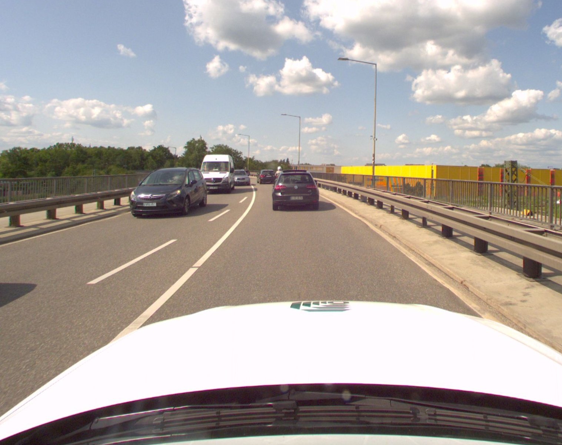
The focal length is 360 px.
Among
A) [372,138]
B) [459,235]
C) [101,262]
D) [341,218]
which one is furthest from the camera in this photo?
[372,138]

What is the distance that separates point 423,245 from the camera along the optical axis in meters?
6.43

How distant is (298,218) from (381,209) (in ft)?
9.77

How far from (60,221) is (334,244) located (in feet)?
27.4

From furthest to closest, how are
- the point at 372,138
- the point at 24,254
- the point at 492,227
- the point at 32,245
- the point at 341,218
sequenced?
the point at 372,138 → the point at 341,218 → the point at 32,245 → the point at 24,254 → the point at 492,227

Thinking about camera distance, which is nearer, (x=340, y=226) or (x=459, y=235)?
(x=459, y=235)

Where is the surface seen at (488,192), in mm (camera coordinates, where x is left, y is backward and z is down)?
(-6153, -10126, -842)

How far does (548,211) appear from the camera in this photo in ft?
24.9

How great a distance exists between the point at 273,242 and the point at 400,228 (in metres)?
2.99

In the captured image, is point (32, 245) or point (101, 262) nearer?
point (101, 262)

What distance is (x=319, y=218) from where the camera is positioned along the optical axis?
11.0 metres

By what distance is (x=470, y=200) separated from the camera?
11136 mm

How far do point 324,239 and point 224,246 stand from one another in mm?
2039

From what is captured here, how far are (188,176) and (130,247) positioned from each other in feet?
21.1

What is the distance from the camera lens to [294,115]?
47.8 metres

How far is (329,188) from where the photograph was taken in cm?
2297

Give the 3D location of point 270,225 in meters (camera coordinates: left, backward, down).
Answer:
(0.23, -9.84, 0.07)

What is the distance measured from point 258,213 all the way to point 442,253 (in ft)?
24.5

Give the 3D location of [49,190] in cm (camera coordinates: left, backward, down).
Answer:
(927, -1550, -136)

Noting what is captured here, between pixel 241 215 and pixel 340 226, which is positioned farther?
pixel 241 215

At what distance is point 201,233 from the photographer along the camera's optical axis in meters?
8.91

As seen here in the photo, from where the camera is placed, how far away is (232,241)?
7801 millimetres

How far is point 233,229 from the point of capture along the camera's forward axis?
30.5 feet
